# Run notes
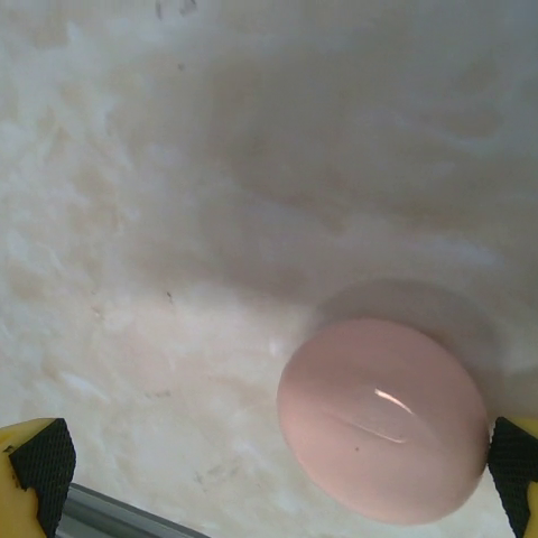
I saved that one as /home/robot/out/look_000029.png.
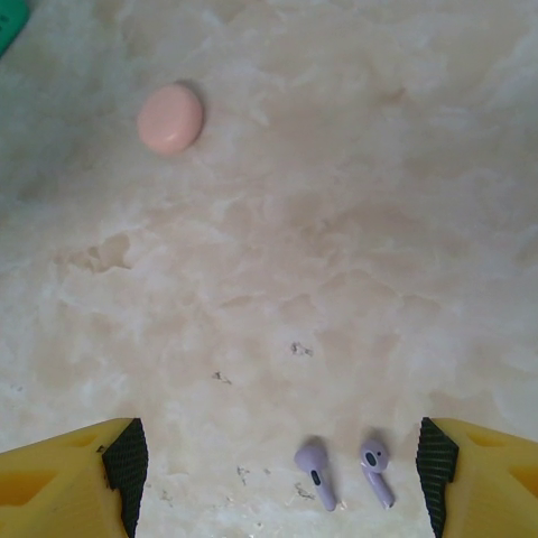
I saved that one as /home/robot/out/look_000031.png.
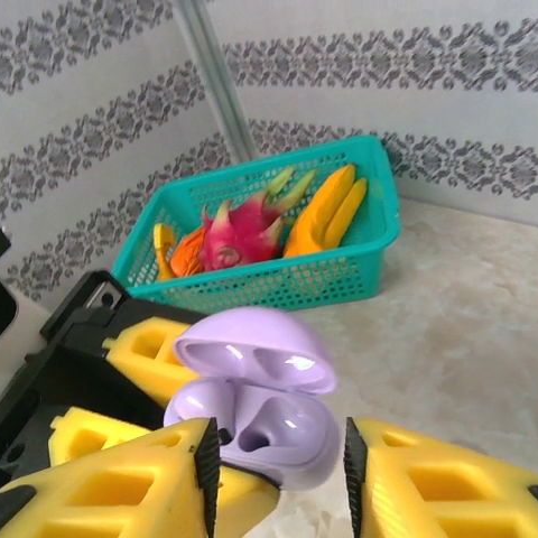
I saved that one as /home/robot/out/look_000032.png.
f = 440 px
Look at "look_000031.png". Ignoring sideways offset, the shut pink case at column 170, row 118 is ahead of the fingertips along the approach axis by 0.236 m.
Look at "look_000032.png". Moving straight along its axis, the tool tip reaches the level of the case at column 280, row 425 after 0.019 m.
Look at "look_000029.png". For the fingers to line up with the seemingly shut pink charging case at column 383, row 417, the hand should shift 0.023 m to the right.
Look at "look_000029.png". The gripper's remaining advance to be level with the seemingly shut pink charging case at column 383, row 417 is 0.008 m.
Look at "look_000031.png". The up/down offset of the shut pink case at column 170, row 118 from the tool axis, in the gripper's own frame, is 0.039 m up.
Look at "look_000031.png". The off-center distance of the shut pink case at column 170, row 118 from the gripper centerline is 0.072 m to the left.
